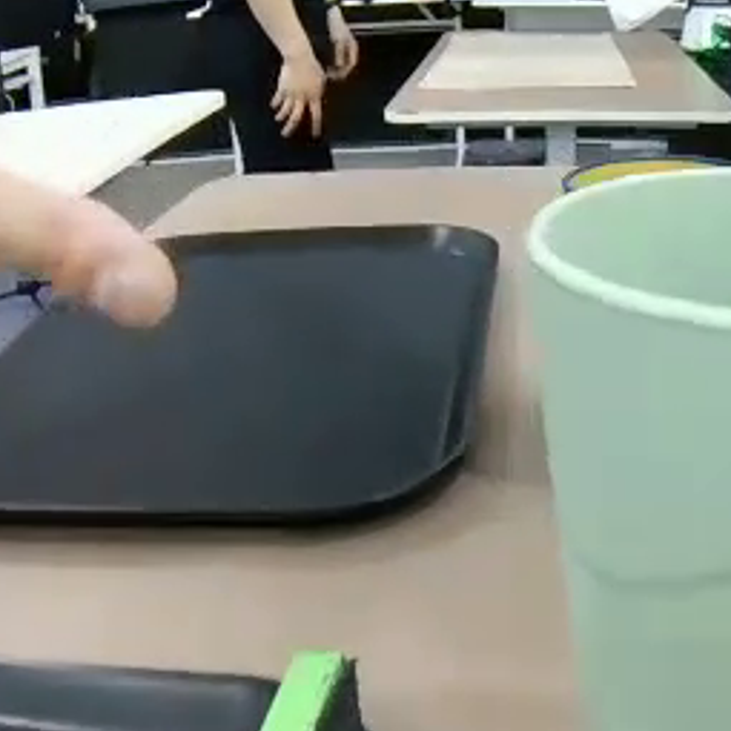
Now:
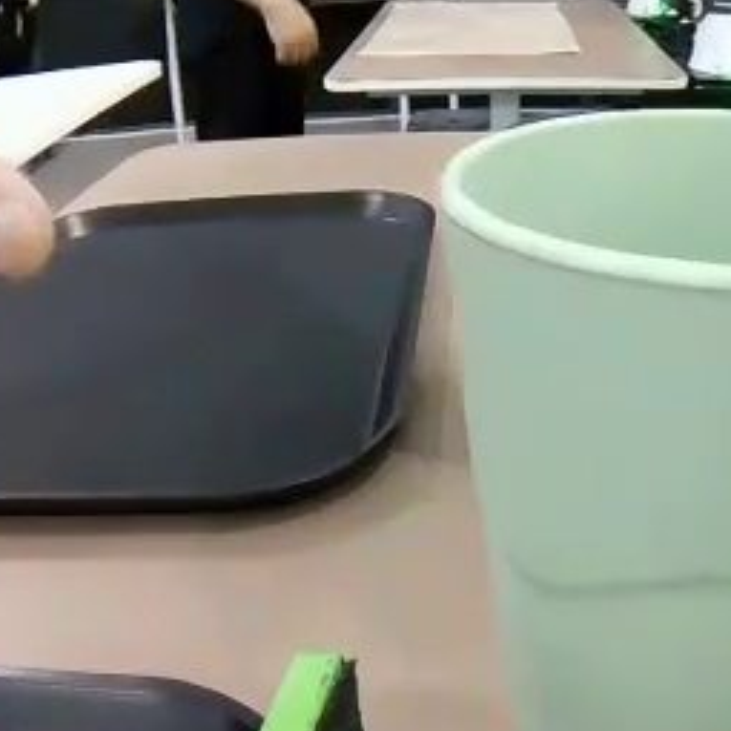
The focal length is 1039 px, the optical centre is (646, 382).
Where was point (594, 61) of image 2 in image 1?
[649, 95]
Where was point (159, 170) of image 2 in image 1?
[229, 201]
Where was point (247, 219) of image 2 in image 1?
[315, 250]
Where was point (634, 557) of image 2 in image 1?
[687, 557]
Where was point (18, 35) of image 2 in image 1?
[76, 60]
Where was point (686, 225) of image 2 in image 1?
out of view
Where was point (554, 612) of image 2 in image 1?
[617, 606]
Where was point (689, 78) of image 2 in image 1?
out of view
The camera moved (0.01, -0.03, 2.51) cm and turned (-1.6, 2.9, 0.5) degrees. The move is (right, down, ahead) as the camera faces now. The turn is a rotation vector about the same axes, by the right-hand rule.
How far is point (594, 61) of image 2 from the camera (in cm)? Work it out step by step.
In image 1: (649, 95)
Lens distortion: too large to triangulate
Estimated depth ≈ 179.2 cm
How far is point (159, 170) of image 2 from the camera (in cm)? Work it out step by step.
In image 1: (229, 201)
Lens distortion: too large to triangulate
Estimated depth ≈ 73.6 cm
